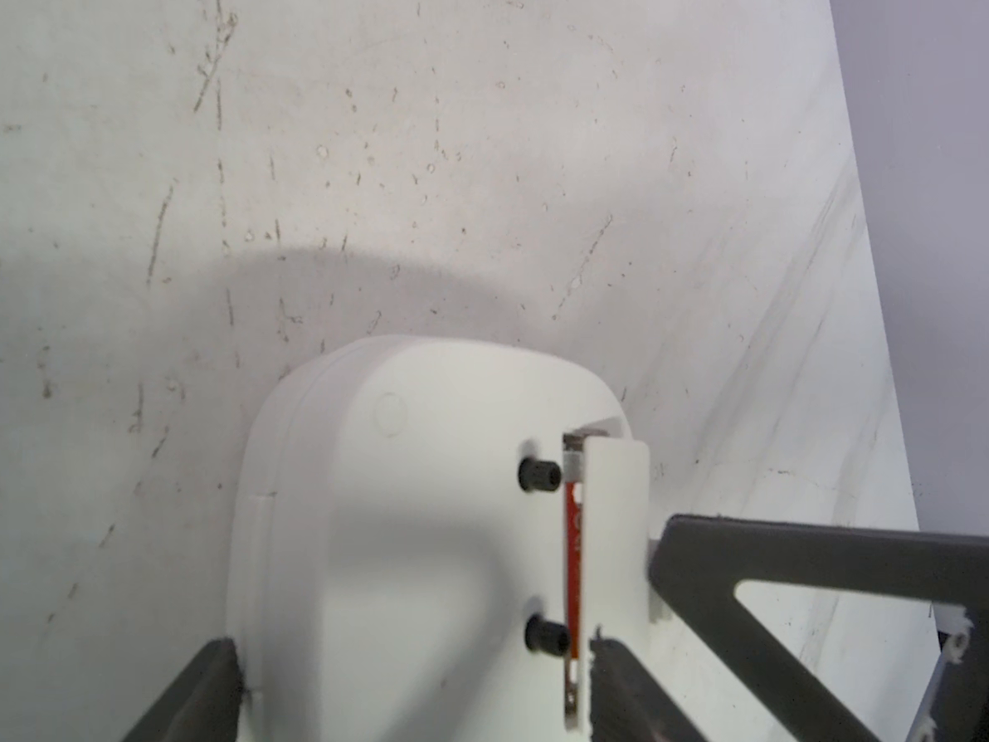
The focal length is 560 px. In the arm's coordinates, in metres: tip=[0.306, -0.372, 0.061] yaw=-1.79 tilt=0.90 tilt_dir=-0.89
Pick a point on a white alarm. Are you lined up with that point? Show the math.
White alarm: at (397, 557)
Spot straight below the gripper: (421, 672)
Gap right in the image: about -0.005 m
Gap up in the image: about 0.018 m
Image right, in the arm's axes = (cos(yaw), sin(yaw)) = (cos(-1.79), sin(-1.79)) = (-0.217, -0.976)
Image up, in the arm's axes = (-sin(yaw), cos(yaw)) = (0.976, -0.217)
Move = gap right * image right + gap up * image up = -0.005 * (-0.217, -0.976) + 0.018 * (0.976, -0.217) = (0.019, 0.001) m
Target = tip + move = (0.306, -0.372) + (0.019, 0.001) = (0.325, -0.371) m
Length of the move = sqrt(0.019^2 + 0.001^2) = 0.019 m
Lined up (within 0.02 m)? 0.019 < 0.02, so yes
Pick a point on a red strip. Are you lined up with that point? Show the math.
Red strip: at (572, 548)
Spot straight below the gripper: (421, 672)
Gap right in the image: about 0.040 m
Gap up in the image: about 0.016 m
Image right, in the arm's axes = (cos(yaw), sin(yaw)) = (cos(-1.79), sin(-1.79)) = (-0.217, -0.976)
Image up, in the arm's axes = (-sin(yaw), cos(yaw)) = (0.976, -0.217)
Move = gap right * image right + gap up * image up = 0.040 * (-0.217, -0.976) + 0.016 * (0.976, -0.217) = (0.007, -0.043) m
Target = tip + move = (0.306, -0.372) + (0.007, -0.043) = (0.313, -0.415) m
Length of the move = sqrt(0.007^2 + (-0.043)^2) = 0.044 m
Lined up (within 0.02 m)? 0.044 >= 0.02, so no
